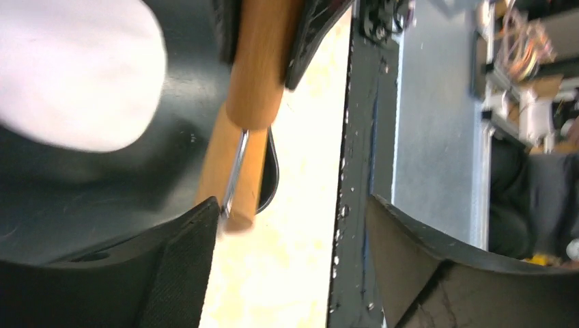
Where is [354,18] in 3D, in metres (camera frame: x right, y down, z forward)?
(0.084, -0.204, 0.413)

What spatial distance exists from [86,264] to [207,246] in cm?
6.3

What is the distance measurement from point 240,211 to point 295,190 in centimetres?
16.8

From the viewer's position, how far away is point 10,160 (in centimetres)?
18.3

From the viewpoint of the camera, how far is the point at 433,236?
3.99 inches

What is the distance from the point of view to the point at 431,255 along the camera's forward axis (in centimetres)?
8.2

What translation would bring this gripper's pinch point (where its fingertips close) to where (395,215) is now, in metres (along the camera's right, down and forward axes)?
(0.041, 0.002, -0.029)

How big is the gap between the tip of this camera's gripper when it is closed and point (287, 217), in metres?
0.186

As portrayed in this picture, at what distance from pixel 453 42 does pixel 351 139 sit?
416 mm

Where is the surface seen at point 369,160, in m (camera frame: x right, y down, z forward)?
(0.108, -0.005, 0.430)

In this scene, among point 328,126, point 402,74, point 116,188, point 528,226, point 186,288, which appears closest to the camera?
point 186,288

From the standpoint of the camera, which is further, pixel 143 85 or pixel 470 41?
pixel 470 41

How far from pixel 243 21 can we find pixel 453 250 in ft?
0.360

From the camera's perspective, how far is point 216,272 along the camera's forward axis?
0.273 meters

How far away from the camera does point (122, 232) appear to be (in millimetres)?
223

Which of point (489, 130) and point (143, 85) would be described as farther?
point (489, 130)

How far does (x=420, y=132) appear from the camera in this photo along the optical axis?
527 millimetres

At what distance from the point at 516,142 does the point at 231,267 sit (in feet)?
3.265

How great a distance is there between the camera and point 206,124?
26.9 cm

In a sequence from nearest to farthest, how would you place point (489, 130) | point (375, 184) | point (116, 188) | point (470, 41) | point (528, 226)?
point (116, 188), point (375, 184), point (470, 41), point (489, 130), point (528, 226)

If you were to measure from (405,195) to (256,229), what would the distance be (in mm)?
289

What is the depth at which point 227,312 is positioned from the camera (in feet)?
0.919

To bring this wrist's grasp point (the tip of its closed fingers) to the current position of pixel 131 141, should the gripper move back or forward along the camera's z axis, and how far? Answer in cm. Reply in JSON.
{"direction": "forward", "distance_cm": 7.3}

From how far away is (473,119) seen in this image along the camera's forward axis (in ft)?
2.308

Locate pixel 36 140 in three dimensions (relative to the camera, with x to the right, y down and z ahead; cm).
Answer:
(-16.7, -1.5, 18.8)

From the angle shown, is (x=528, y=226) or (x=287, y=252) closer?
(x=287, y=252)

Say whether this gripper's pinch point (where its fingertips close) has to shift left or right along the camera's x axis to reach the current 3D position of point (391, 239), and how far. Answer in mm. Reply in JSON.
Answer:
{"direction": "right", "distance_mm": 37}
